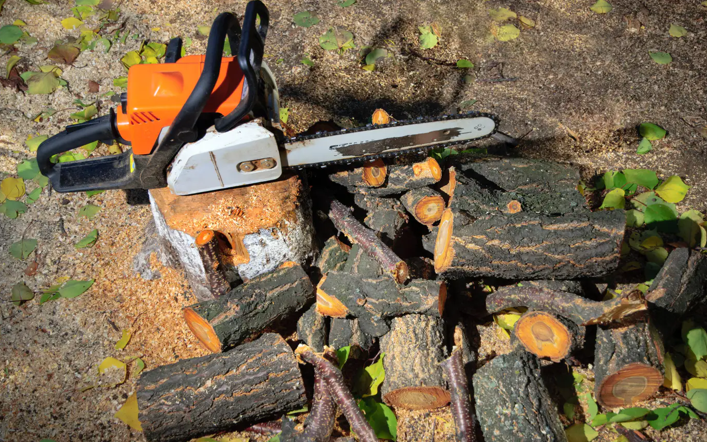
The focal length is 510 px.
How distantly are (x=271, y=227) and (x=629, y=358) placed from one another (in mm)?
1813

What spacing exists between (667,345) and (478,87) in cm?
223

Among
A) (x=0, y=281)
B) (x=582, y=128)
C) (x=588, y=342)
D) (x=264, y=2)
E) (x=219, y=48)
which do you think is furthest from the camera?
(x=264, y=2)

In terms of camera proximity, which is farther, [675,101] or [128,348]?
[675,101]

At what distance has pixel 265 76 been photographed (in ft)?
8.49

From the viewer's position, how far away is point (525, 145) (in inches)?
142

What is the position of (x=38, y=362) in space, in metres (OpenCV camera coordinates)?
(-1.75, 0.78, 2.80)

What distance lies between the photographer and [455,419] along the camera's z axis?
233 cm

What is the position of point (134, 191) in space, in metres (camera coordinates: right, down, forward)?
(-1.50, -0.20, 3.46)

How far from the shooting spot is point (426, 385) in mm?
2343

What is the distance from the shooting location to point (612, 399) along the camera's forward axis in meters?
2.44

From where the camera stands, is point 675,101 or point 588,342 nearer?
point 588,342

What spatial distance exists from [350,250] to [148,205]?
150 cm

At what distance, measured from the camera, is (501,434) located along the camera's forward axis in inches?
87.6

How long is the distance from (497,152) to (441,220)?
1.17 metres

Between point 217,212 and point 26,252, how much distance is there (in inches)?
59.7

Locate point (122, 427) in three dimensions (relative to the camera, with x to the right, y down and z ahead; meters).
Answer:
(-1.18, 1.06, 2.58)

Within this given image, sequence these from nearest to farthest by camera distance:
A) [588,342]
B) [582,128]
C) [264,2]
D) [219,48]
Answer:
[219,48]
[588,342]
[582,128]
[264,2]

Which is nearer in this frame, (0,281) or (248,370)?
(248,370)

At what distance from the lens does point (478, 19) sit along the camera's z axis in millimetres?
4358

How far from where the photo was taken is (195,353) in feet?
9.20

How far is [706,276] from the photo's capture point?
259 centimetres

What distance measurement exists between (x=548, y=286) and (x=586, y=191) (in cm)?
102
